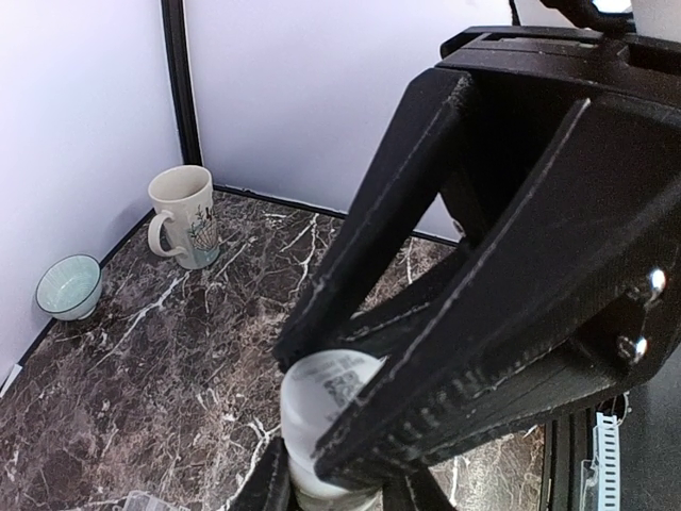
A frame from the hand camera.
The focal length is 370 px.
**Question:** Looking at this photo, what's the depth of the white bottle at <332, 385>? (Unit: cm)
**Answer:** The distance from the camera to the white bottle at <332, 385> is 7.5 centimeters.

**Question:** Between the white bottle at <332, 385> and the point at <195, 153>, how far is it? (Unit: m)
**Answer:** distance from the point at <195, 153> to the white bottle at <332, 385> is roughly 0.768 meters

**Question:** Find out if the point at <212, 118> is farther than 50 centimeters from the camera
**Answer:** yes

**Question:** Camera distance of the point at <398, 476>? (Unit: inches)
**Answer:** The range from the camera to the point at <398, 476> is 2.5 inches.

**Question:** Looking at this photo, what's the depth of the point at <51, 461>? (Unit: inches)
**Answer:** The estimated depth of the point at <51, 461> from the camera is 12.0 inches.

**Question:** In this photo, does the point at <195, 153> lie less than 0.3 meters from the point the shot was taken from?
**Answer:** no

